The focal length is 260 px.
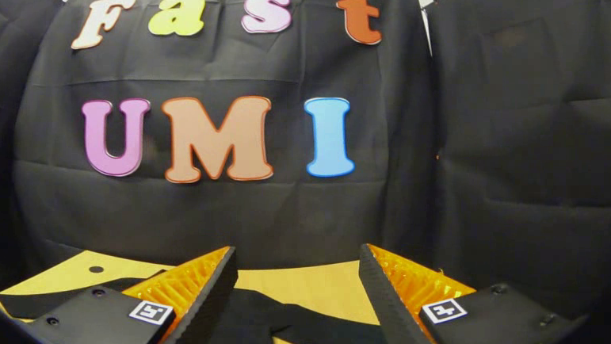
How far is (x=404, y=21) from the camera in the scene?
95.3 cm

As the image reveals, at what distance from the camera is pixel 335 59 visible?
874 millimetres

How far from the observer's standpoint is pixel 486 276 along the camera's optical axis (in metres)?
0.74

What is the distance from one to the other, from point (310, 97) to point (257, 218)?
489 millimetres

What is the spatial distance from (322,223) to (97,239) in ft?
2.72

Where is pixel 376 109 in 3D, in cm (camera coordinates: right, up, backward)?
(26.1, 25.5, -90.6)

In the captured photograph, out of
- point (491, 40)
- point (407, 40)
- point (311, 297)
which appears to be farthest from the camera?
point (407, 40)

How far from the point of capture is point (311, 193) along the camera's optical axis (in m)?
0.86

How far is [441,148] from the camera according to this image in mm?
1032

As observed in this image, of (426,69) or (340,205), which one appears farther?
(426,69)

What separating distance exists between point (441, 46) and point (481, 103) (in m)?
0.40

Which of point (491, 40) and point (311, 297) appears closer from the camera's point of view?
point (311, 297)

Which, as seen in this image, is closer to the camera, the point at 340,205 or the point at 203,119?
the point at 203,119

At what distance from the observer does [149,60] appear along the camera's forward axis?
28.18 inches

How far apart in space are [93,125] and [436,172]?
4.496ft

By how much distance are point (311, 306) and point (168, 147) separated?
67.2 cm

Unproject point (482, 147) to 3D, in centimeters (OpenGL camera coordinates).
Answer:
(68.6, 9.1, -84.1)

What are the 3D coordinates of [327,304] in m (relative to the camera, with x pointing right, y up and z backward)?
(0.059, -0.378, -0.573)

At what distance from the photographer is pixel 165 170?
0.75 metres

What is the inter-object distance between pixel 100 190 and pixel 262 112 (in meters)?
0.65

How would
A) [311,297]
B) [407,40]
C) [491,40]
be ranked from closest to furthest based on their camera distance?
[311,297], [491,40], [407,40]

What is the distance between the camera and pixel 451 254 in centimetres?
93.1

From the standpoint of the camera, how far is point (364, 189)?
0.89 metres
